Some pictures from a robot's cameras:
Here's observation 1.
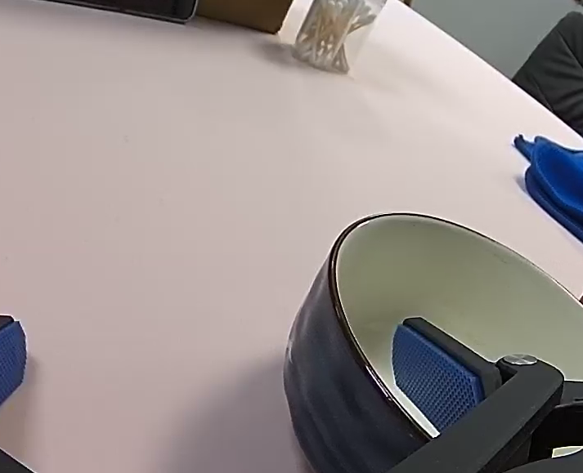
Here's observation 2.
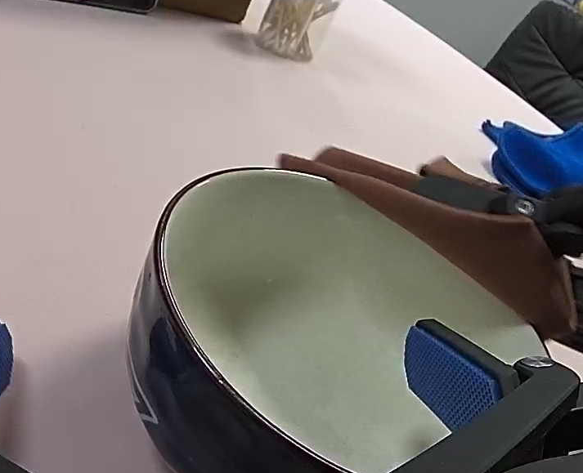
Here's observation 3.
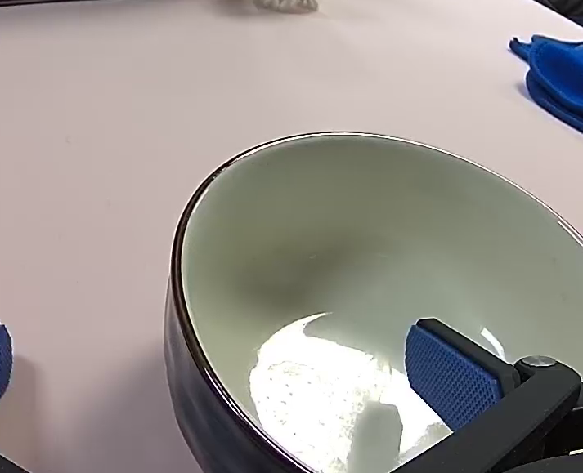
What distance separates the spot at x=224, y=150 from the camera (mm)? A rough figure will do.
About 269 mm.
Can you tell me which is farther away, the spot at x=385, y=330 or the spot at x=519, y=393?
The spot at x=385, y=330.
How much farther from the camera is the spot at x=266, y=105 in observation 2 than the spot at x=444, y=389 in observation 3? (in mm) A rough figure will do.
269 mm.
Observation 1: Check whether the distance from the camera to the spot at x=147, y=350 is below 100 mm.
No.
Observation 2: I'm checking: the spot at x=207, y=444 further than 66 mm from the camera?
Yes.
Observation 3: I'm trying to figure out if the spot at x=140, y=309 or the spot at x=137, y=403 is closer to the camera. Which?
The spot at x=137, y=403.
